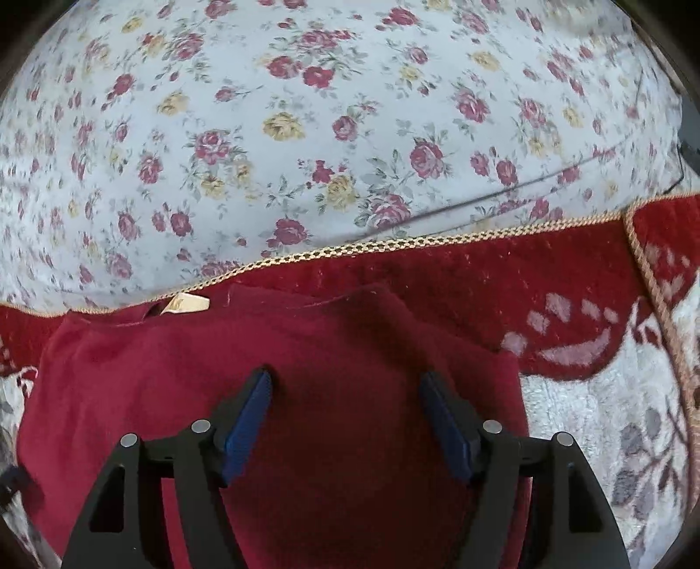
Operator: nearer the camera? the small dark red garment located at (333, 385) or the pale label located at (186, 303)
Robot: the small dark red garment
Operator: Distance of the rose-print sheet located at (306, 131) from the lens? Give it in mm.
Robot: about 160 mm
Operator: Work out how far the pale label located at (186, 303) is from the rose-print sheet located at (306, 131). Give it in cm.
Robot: about 15.5 cm
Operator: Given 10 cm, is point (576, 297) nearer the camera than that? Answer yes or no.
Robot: no
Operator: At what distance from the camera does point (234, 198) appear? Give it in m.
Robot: about 0.181 m
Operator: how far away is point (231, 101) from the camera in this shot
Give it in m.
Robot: about 0.147 m
